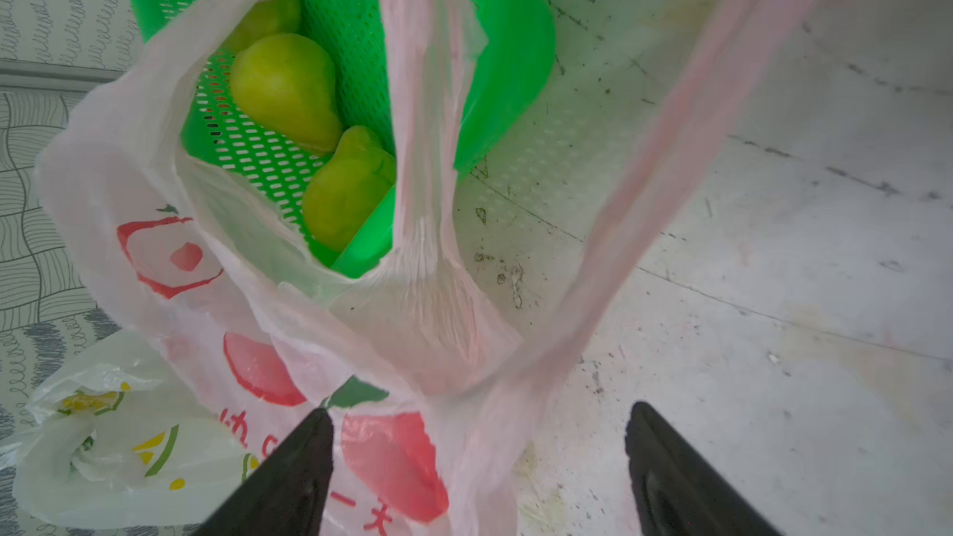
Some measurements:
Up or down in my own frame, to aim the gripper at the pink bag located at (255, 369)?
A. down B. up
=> A
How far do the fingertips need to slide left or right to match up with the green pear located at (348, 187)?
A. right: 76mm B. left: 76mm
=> B
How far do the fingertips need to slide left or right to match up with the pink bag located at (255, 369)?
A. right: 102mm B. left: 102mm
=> B
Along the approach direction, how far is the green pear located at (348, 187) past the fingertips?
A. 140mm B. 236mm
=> A
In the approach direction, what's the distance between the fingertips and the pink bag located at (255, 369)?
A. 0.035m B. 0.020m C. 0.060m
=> C
